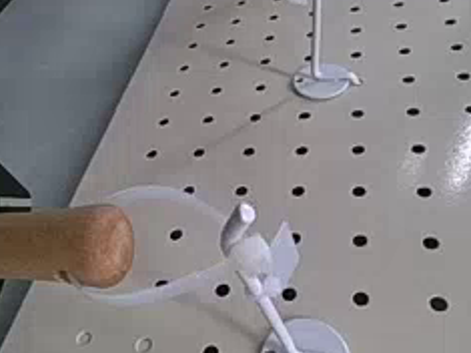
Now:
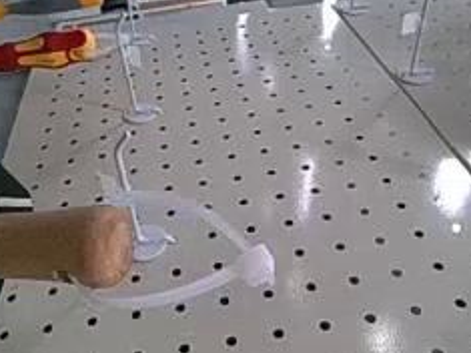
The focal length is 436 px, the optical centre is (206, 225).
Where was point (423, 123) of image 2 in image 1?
out of view
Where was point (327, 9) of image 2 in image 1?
out of view
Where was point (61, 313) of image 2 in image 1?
[214, 140]
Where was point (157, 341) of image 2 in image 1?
[324, 180]
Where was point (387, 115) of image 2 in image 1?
out of view
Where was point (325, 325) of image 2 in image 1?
out of view
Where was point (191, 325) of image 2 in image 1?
[370, 169]
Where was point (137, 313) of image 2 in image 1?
[302, 150]
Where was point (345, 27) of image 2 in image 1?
out of view
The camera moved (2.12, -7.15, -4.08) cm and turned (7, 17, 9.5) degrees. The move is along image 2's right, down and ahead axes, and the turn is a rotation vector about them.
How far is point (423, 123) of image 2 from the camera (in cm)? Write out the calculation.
Same point in image 1: out of view, so can't triangulate
Depth ~ 39.1 cm
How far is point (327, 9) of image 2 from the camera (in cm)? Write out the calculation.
Same point in image 1: out of view, so can't triangulate
Depth ~ 56.9 cm
